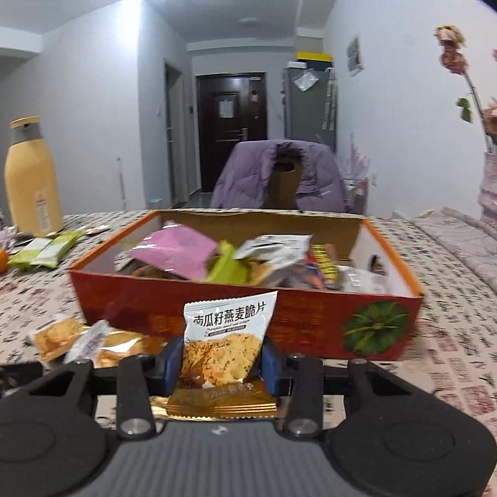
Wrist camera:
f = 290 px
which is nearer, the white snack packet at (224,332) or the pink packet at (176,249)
The nearer one is the white snack packet.
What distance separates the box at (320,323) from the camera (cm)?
Close to 21.6 centimetres.
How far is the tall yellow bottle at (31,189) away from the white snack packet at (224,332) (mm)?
Somewhere around 641 millimetres.
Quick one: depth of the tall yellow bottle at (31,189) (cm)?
I'd say 54.0 centimetres.
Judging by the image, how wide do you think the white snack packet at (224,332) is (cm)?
Around 4.1 centimetres across.
